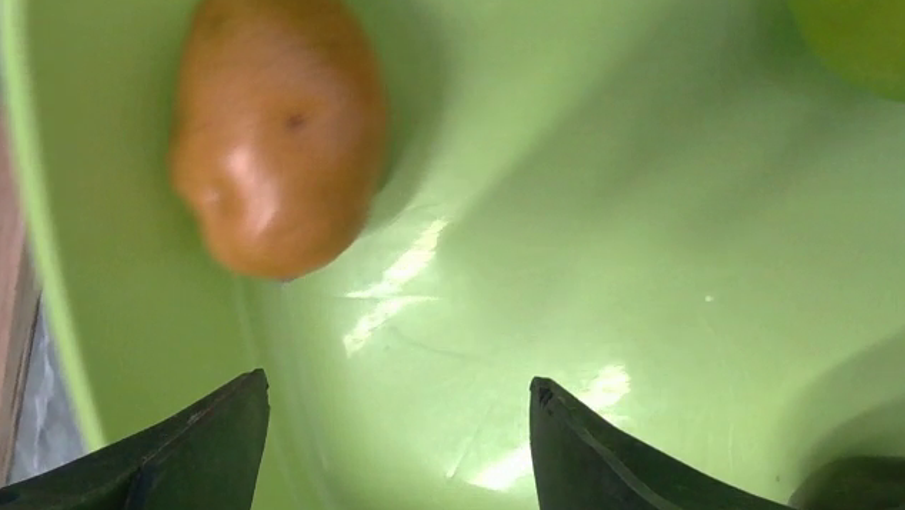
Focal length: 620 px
(1) Does the lime-green tray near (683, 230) lie closer than 6 cm to the tips of the claw?
Solution: no
(2) Distance between end-effector fingertips and the brown round fruit?
Solution: About 7.8 cm straight-line.
